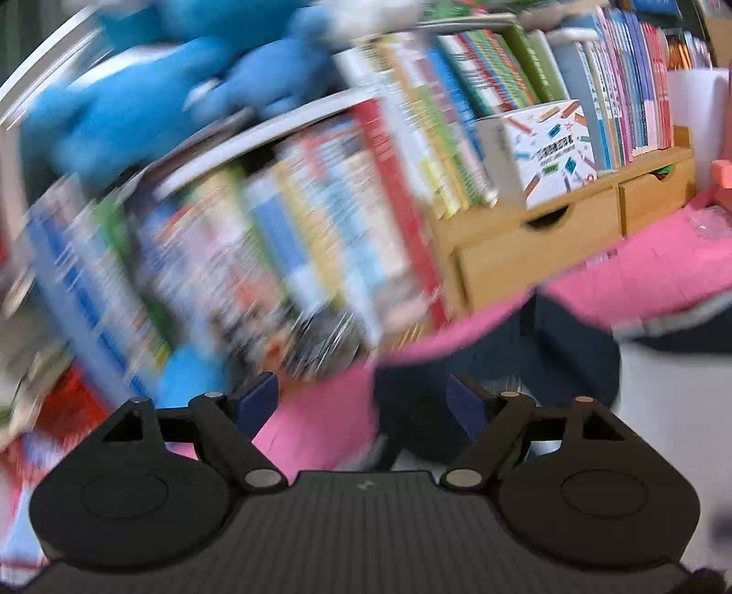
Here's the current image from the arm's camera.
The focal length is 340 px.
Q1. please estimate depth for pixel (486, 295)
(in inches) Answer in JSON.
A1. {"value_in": 12.2}

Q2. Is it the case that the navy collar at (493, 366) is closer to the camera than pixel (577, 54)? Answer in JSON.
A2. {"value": true}

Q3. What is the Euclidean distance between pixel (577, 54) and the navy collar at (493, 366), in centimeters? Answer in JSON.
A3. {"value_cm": 36.7}

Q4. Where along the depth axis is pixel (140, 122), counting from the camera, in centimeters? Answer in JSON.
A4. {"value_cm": 21.0}

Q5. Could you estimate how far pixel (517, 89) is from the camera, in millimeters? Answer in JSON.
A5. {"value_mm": 297}

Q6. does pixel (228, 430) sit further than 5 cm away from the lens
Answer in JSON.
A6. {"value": true}

